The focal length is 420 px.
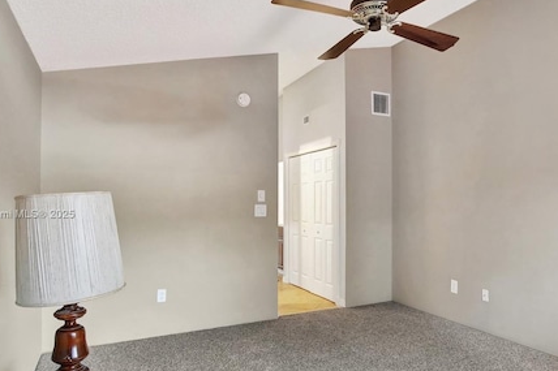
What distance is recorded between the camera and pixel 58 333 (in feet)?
4.98

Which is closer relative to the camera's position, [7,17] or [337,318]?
[7,17]

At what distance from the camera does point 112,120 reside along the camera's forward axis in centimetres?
376

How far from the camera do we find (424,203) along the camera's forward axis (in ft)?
13.8

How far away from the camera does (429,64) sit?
4187mm

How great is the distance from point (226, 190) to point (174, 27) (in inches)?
59.1

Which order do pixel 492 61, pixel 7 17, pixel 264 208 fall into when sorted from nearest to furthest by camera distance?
pixel 7 17 < pixel 492 61 < pixel 264 208

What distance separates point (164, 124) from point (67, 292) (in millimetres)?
2643

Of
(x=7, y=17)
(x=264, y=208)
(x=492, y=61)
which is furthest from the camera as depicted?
(x=264, y=208)

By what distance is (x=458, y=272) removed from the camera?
377 centimetres

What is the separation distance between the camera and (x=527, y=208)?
313 centimetres

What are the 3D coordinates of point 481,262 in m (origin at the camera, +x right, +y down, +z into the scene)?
(1.82, 0.69, 3.52)

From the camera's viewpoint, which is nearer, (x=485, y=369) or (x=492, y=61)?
(x=485, y=369)

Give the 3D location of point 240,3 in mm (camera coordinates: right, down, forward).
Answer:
(-237, -1191, 2870)

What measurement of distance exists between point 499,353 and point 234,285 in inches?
94.7

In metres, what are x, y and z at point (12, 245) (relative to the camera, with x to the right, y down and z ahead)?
(-1.47, 0.34, 2.48)

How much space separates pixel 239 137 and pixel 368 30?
1961 millimetres

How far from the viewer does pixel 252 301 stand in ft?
13.4

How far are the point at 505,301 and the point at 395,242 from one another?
151cm

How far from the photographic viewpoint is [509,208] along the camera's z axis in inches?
129

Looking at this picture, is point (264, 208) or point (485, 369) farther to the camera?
point (264, 208)

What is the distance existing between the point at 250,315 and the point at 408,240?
1871 mm

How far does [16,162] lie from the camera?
2.71m
